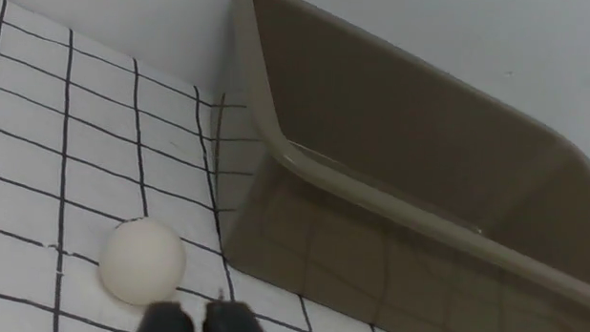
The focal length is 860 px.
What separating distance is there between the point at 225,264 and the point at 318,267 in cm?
4.9

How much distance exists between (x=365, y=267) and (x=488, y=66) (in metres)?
0.24

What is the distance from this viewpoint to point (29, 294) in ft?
1.18

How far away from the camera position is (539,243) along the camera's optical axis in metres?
0.64

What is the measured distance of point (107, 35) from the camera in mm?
579

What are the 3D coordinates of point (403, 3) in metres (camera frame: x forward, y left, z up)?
(0.600, -0.073, 0.111)

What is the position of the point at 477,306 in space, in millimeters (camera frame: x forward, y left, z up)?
(477, -96, -75)

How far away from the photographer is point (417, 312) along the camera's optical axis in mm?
487

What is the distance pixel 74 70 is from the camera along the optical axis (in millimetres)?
529

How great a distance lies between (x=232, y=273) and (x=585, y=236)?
0.27 meters

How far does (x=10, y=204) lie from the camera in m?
0.40

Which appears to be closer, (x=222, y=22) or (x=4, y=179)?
(x=4, y=179)

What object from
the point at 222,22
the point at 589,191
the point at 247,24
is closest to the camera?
the point at 247,24

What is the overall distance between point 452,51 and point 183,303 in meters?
0.31

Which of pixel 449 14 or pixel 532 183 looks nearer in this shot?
pixel 449 14

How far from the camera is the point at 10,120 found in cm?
44.6

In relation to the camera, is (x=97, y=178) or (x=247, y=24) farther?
(x=247, y=24)

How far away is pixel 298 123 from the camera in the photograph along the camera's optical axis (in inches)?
23.91

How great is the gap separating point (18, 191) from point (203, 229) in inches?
4.37

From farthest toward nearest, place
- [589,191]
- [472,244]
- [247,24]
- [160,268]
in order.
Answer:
[589,191], [247,24], [472,244], [160,268]

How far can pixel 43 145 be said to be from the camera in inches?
17.65

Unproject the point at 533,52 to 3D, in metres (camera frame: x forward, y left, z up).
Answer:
(0.640, -0.167, 0.081)

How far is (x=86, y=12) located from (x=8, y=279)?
0.26m
